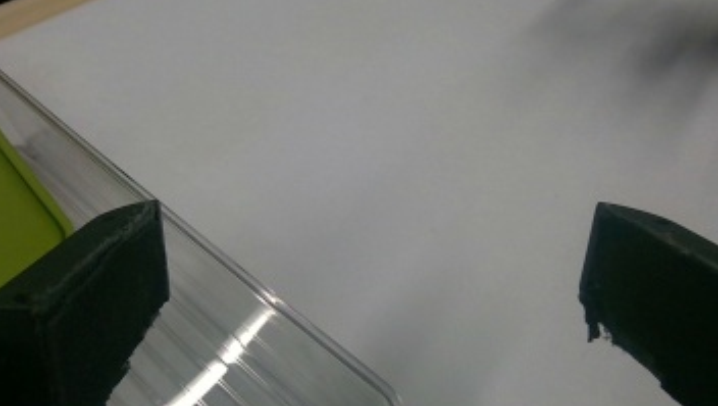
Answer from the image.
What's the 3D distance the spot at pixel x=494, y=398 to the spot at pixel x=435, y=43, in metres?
approximately 0.243 metres
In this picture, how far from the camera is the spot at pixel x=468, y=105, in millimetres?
approximately 284 millimetres
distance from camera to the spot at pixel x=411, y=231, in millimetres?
approximately 223 millimetres
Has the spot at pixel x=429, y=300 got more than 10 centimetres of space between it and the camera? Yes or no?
yes
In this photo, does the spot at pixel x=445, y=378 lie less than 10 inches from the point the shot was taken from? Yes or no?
yes
